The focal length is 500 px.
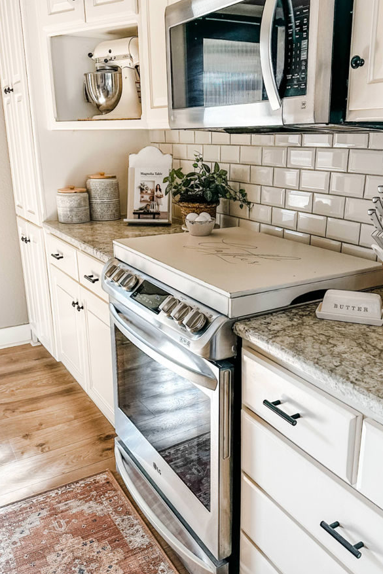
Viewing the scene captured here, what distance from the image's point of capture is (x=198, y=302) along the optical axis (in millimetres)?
1371

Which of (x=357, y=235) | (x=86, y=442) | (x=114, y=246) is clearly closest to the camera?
(x=357, y=235)

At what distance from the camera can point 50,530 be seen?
1817 millimetres

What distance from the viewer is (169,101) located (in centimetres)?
182

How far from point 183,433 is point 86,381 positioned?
43.8 inches

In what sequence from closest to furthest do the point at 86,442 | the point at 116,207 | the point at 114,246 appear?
the point at 114,246, the point at 86,442, the point at 116,207

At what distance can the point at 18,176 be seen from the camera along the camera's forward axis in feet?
10.0

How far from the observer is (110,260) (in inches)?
74.2

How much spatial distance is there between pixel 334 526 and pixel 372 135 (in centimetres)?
109

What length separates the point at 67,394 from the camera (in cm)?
276

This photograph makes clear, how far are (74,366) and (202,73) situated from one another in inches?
66.2

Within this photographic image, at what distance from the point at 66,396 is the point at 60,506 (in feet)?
2.84

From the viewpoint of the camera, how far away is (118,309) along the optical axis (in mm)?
1839

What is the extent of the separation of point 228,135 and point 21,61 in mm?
1203

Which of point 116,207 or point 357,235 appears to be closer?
point 357,235

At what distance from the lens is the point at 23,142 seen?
281 cm

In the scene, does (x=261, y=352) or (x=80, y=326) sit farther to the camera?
(x=80, y=326)

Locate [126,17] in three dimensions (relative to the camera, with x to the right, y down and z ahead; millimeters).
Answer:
(-274, -1145, 2141)

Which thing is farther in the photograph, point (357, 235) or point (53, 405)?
point (53, 405)

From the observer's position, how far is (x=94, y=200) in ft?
8.83

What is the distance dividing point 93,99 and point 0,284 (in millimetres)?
1442

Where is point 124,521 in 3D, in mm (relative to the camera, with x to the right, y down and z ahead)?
(-241, 851, 1845)

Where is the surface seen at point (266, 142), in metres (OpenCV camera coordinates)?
(0.29, -0.57, 1.97)
